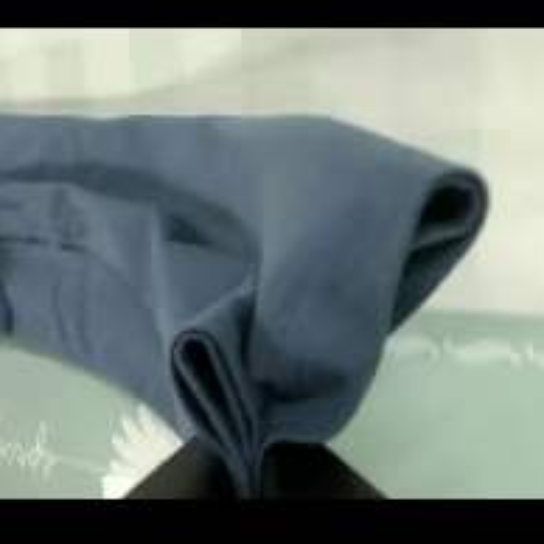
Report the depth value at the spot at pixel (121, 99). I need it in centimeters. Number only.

37.8

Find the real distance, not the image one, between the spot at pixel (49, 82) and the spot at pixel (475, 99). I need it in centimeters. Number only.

27.3

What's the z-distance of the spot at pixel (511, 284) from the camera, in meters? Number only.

0.274

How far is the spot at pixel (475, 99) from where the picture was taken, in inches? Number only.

10.4

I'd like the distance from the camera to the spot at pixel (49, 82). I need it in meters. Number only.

0.412

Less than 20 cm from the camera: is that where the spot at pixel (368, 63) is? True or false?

false

